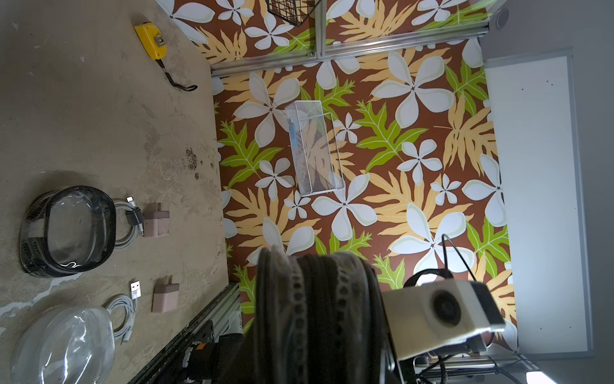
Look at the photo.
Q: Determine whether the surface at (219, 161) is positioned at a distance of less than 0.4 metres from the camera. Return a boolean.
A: false
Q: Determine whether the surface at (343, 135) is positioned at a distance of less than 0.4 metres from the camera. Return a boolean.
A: false
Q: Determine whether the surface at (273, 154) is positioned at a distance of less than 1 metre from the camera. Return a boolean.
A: true
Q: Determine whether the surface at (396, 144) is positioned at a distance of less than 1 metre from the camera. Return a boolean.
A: true
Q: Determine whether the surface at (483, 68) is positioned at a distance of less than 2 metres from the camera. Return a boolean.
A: true
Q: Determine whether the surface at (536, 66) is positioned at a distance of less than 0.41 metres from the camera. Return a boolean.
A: false
